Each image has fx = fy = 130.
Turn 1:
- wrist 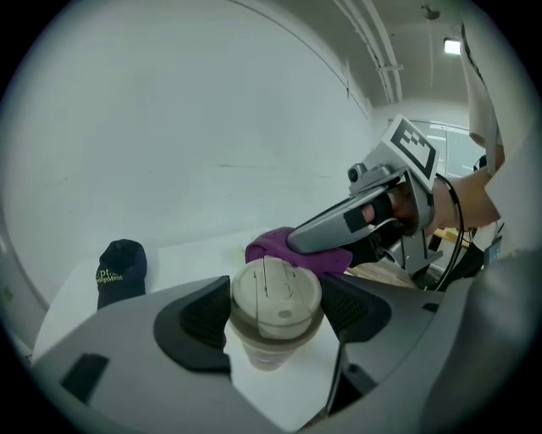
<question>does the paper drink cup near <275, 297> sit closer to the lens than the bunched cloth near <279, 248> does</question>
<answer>yes</answer>
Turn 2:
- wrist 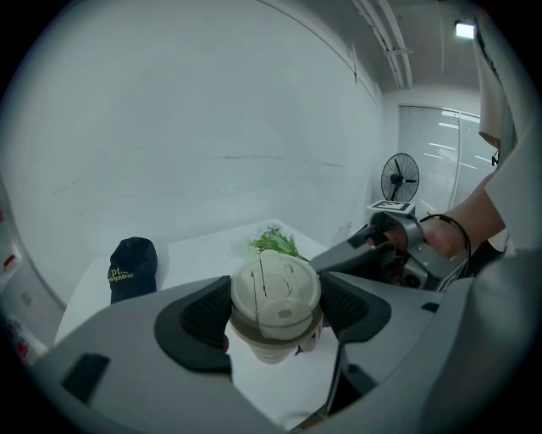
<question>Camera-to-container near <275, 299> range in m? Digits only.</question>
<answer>0.087</answer>
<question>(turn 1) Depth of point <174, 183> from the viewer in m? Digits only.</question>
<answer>0.411</answer>
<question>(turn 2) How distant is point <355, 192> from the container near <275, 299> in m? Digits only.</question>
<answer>1.547</answer>
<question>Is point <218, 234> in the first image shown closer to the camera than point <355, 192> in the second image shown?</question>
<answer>yes</answer>
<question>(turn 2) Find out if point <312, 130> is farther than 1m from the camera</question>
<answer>no</answer>
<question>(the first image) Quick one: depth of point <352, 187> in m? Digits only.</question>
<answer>0.151</answer>
